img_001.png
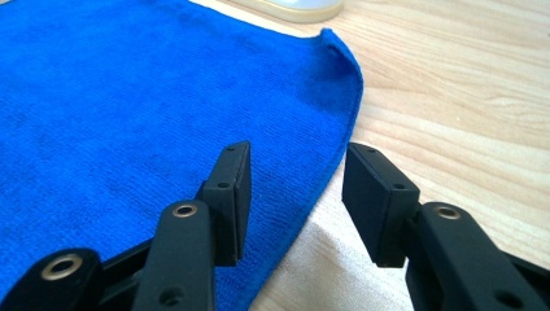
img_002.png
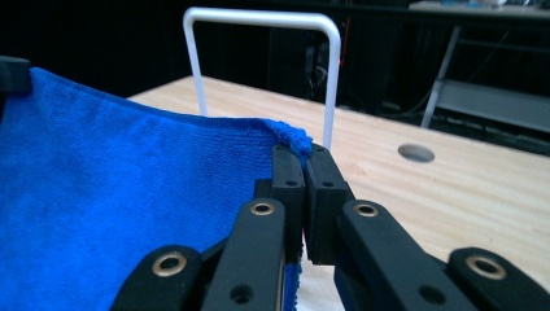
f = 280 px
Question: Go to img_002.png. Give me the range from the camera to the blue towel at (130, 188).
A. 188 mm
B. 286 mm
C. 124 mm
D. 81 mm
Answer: A. 188 mm

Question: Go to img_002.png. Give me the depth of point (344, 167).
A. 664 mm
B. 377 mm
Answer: B. 377 mm

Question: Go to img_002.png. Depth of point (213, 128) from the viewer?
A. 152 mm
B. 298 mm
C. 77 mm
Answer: A. 152 mm

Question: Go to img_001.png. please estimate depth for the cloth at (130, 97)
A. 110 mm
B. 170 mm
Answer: B. 170 mm

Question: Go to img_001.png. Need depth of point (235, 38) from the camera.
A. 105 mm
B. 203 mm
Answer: B. 203 mm

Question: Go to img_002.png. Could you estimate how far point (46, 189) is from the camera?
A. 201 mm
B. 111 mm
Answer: A. 201 mm

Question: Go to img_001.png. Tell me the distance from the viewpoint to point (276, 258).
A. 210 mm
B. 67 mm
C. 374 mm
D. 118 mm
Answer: D. 118 mm

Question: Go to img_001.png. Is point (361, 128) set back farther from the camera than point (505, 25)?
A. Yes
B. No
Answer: B. No

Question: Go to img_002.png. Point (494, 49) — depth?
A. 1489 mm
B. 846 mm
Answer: A. 1489 mm

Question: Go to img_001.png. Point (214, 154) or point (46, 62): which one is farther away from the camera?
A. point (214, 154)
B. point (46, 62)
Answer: B. point (46, 62)

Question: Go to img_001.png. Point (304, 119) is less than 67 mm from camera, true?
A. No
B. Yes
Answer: A. No

